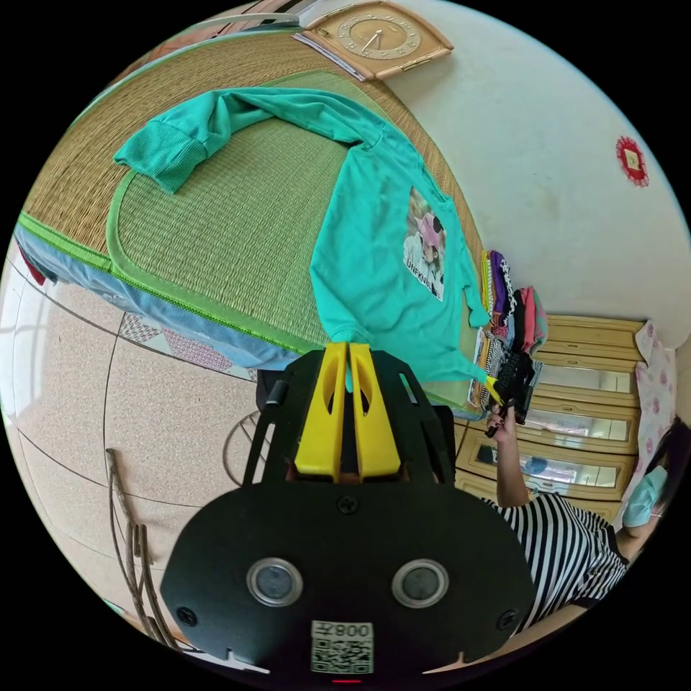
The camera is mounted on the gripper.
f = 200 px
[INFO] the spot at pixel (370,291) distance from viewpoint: 334 mm
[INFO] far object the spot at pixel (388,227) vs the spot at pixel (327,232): The spot at pixel (388,227)
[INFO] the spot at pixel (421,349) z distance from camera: 462 mm
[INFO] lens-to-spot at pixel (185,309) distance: 167 mm
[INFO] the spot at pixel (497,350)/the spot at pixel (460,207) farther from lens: The spot at pixel (497,350)
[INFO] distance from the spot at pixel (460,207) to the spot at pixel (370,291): 800 mm
